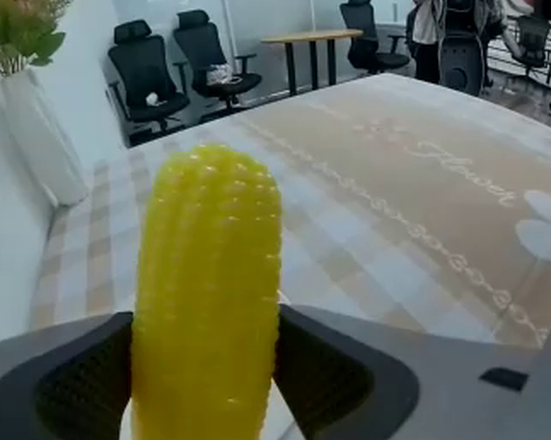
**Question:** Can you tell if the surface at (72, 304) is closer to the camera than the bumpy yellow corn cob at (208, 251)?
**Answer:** no

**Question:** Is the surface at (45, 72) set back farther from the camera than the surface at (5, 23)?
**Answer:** yes

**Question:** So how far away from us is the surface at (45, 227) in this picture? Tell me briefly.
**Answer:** It's about 27.3 centimetres away.

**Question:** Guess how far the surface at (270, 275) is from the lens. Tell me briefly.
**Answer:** Around 10.2 centimetres.

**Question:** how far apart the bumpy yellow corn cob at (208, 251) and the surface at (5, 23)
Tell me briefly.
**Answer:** Close to 34.9 centimetres.

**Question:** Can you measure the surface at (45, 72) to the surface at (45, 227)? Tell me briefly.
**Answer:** 43.6 centimetres or so.

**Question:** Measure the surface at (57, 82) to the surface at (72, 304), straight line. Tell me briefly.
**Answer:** About 64.7 centimetres.

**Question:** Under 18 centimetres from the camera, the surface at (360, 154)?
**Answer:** no

